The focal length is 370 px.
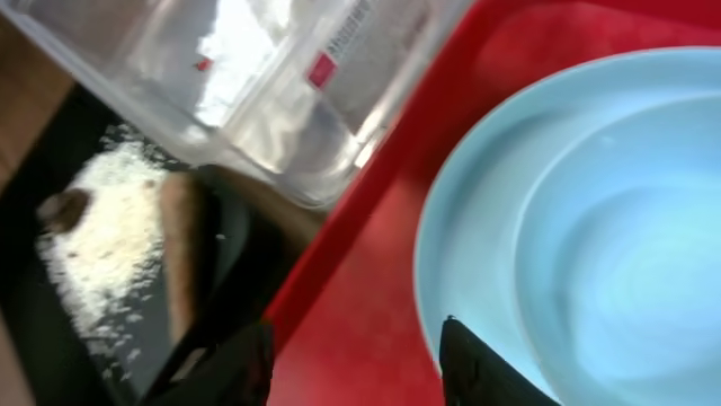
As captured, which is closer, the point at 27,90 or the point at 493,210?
the point at 493,210

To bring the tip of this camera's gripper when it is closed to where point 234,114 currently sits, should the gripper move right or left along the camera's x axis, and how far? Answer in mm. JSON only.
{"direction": "left", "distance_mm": 43}

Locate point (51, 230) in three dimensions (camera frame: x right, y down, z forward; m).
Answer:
(-0.277, 0.026, 0.328)

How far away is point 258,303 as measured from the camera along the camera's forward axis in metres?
0.224

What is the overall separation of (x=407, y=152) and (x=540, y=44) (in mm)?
93

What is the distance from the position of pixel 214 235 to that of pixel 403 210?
0.445ft

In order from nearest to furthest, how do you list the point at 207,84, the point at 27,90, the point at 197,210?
the point at 197,210, the point at 207,84, the point at 27,90

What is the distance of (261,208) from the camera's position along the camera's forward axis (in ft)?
0.804

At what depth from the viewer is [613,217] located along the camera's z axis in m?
0.161

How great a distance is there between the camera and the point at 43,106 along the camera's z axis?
0.427 metres

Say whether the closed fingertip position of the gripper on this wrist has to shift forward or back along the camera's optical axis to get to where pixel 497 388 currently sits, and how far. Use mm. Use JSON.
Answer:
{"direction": "back", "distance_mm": 35}

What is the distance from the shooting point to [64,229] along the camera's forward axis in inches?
12.70

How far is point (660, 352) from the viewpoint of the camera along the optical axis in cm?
14.2

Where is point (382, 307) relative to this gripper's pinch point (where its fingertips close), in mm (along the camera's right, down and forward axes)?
(14, 21, 99)

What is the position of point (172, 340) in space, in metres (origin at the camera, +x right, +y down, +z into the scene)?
(-0.123, 0.092, 0.242)

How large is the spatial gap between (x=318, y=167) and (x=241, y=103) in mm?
88

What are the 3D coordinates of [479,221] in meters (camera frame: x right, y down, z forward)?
(0.061, 0.010, 0.181)

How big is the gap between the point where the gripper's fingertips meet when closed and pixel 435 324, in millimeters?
82

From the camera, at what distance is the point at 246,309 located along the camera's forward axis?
221 millimetres

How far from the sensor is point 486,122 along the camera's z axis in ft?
0.592

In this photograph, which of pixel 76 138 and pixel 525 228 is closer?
pixel 525 228

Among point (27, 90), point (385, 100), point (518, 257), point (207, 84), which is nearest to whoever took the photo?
point (518, 257)

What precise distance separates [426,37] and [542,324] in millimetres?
155

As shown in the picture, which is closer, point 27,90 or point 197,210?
point 197,210

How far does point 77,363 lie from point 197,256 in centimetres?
13.2

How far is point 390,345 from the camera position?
187 mm

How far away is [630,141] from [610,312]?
7.8 cm
